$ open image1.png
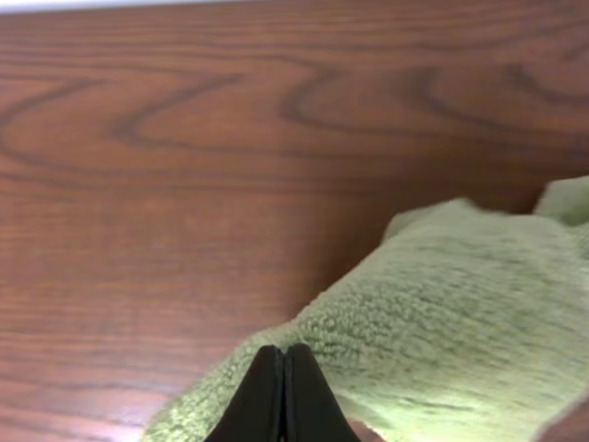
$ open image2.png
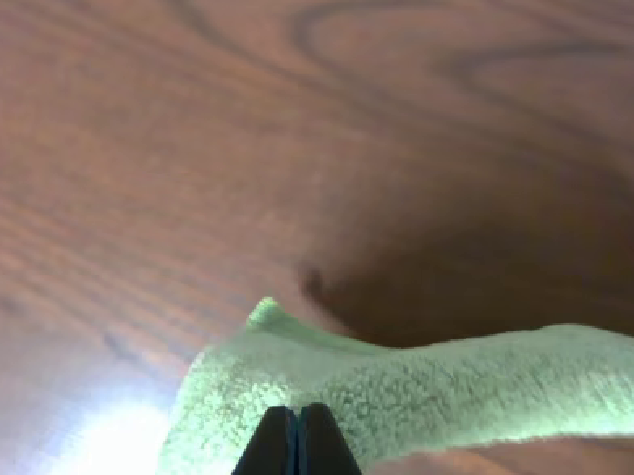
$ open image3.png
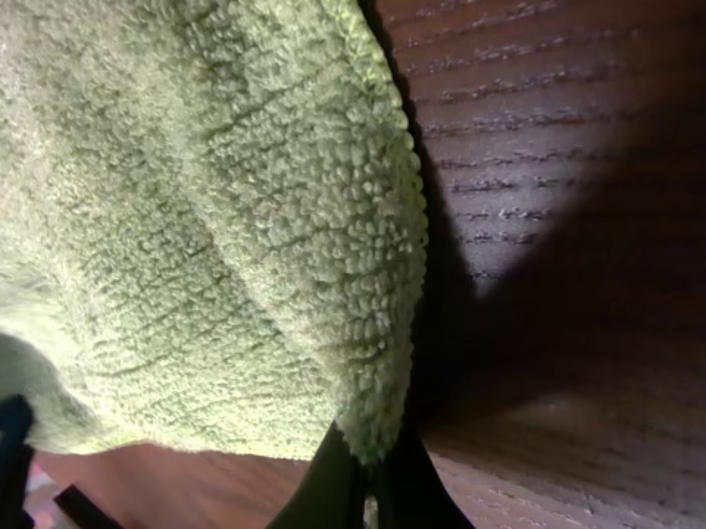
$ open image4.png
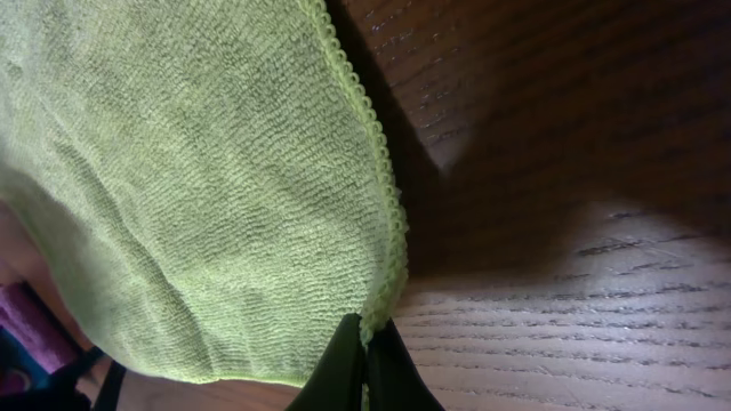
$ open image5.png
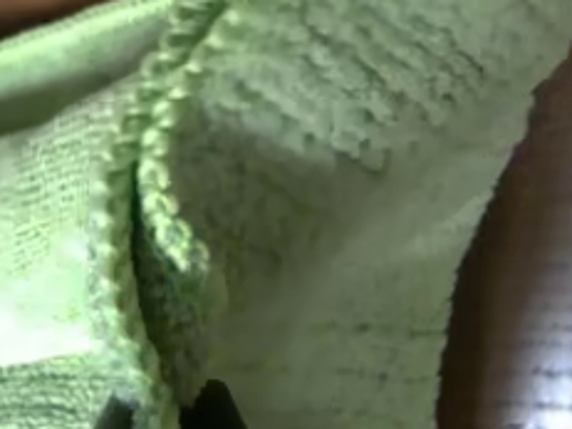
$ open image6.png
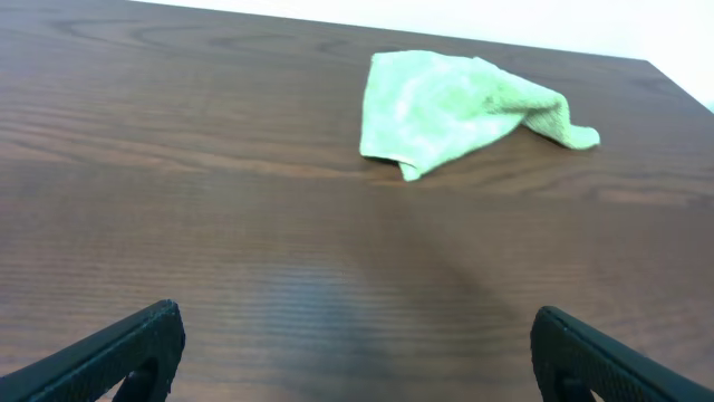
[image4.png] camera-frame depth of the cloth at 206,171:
0.125 m.
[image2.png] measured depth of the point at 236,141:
0.348 m.
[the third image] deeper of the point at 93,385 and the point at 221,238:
The point at 93,385.
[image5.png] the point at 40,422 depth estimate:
0.191 m.
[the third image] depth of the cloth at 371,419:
0.075 m.
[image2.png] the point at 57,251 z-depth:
0.348 m.
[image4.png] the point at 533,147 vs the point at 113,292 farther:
The point at 113,292.
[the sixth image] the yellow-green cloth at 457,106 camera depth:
0.342 m.
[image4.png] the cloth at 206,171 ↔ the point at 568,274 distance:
0.111 m.
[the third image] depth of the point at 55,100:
0.096 m.
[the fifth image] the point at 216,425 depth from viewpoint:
0.081 m.
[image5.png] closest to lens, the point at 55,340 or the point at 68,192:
The point at 68,192.
